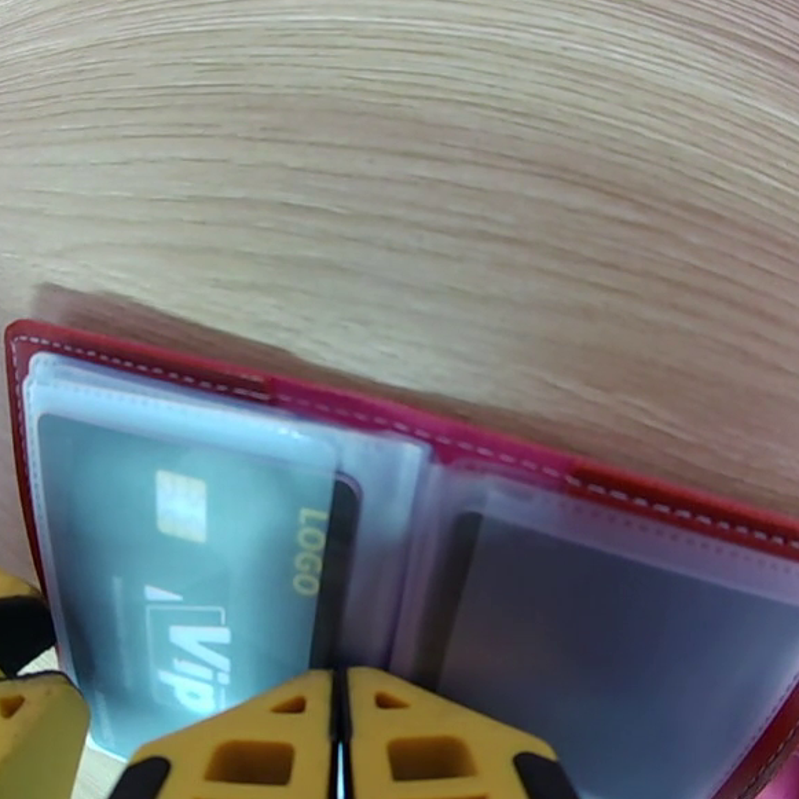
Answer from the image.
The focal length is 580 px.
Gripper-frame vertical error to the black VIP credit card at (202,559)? In the gripper's own frame, the vertical correction needed to align with the black VIP credit card at (202,559) is 22 millimeters up.
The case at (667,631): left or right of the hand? For the case at (667,631), it's right.
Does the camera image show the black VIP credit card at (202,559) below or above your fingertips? The black VIP credit card at (202,559) appears above the fingertips in the camera image.
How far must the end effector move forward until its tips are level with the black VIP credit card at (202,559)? 10 millimeters ahead.
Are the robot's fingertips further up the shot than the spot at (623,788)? Yes.
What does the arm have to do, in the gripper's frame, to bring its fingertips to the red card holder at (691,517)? 42 millimeters to the right, 43 millimeters up and 9 millimeters back to reach the red card holder at (691,517).
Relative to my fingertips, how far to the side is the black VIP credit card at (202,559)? Looks like 24 millimeters to the left.
